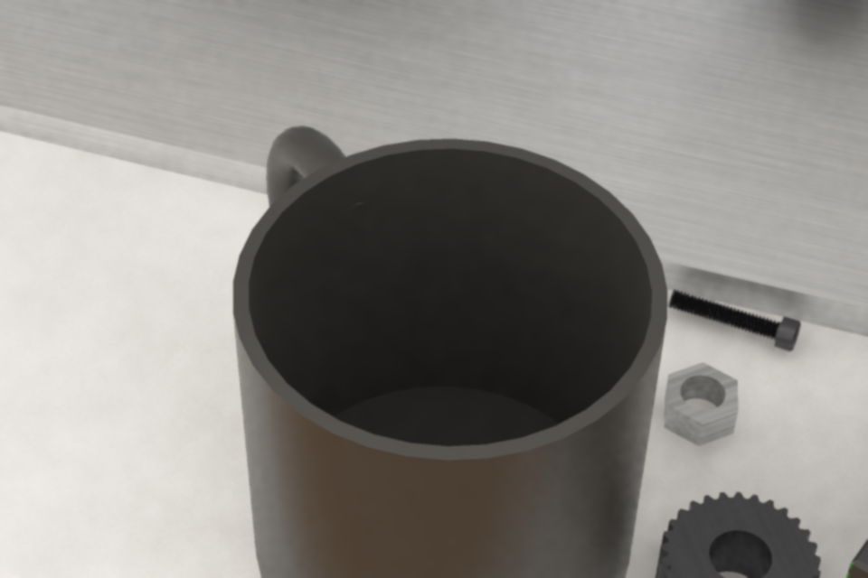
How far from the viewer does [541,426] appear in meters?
0.44

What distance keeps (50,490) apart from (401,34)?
0.547 ft

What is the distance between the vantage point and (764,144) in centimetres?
49.6

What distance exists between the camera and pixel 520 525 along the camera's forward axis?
1.166 ft

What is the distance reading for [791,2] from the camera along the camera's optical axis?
53.5cm

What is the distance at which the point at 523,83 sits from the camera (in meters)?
0.51

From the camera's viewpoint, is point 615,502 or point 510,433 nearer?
point 615,502

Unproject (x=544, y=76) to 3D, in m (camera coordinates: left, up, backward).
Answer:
(-0.030, 0.057, -0.513)

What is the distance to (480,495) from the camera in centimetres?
34.6

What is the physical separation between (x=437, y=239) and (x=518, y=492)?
8.0cm

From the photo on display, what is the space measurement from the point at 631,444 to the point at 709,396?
0.09m

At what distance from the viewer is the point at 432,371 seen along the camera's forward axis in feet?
1.45

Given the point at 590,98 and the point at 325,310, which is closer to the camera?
the point at 325,310

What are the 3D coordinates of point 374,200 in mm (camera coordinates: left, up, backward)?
(12, 18, -398)

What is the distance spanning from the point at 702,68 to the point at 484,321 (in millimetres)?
126

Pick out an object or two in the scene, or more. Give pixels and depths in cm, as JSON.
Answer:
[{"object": "nut", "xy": [703, 388], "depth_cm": 44.8}]

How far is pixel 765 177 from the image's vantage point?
0.49 meters

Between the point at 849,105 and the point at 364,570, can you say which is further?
the point at 849,105
